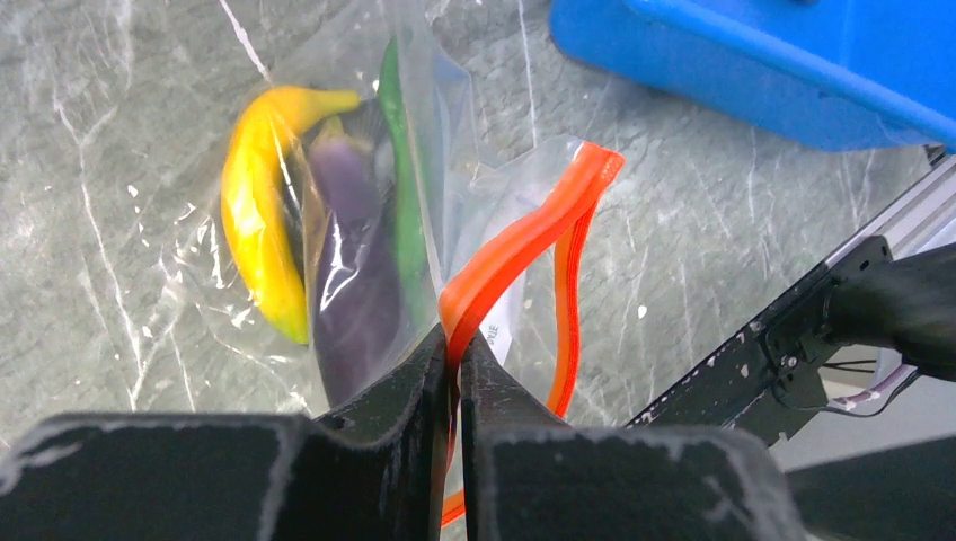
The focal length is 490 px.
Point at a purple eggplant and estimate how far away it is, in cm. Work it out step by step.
Pixel: (353, 295)
Edge pixels: (313, 271), (396, 267)
Apparent size = sqrt((396 - 313)^2 + (271 - 267)^2) = 83 px
Actual size ≈ 5.0 cm
Distance = focal length * actual size / apparent size = 490 * 5.0 / 83 = 29.5 cm
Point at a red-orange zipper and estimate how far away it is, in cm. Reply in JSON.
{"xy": [559, 222], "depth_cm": 13.3}
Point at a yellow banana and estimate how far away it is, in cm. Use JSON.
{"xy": [290, 107], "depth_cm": 29.0}
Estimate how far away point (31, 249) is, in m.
0.263
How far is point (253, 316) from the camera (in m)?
0.302
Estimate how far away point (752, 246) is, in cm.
45.0
